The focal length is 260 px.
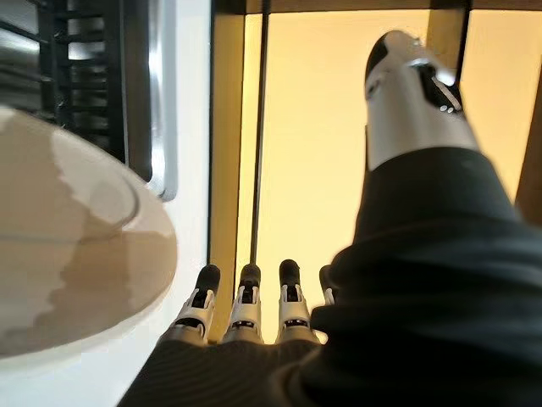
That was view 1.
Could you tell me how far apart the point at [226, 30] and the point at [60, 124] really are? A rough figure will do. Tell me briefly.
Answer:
Just about 22 centimeters.
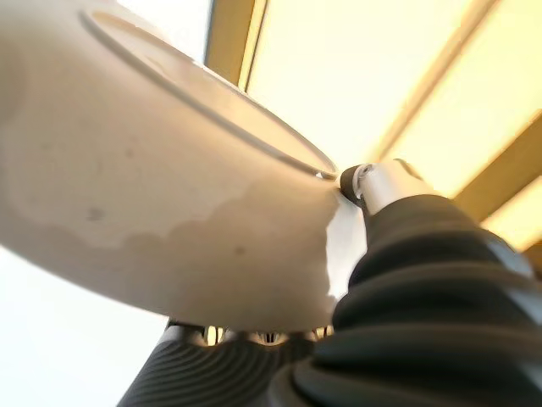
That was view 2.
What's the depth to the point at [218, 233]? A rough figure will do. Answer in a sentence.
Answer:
The camera is 7 centimeters from the point at [218, 233].
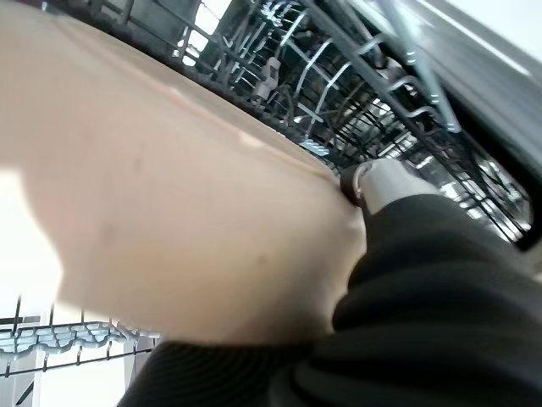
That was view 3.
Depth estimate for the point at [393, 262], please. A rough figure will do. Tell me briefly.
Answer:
Close to 6 centimeters.
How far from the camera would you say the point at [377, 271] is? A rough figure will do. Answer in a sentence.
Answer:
I'd say 6 centimeters.
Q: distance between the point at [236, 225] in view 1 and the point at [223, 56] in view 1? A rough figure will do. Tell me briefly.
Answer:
23 centimeters or so.
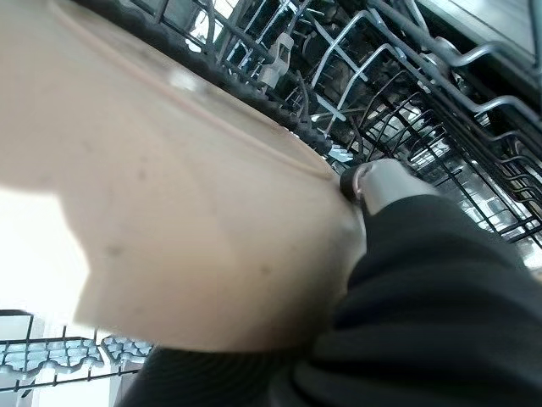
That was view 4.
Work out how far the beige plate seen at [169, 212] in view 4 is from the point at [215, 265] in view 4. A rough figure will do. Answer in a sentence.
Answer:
They're about 2 centimeters apart.
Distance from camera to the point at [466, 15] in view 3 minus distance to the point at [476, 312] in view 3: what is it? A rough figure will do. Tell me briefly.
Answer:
Close to 12 centimeters.
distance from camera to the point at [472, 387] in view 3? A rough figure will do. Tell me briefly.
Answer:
4 centimeters or so.
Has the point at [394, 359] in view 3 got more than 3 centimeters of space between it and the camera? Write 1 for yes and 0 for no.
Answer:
1
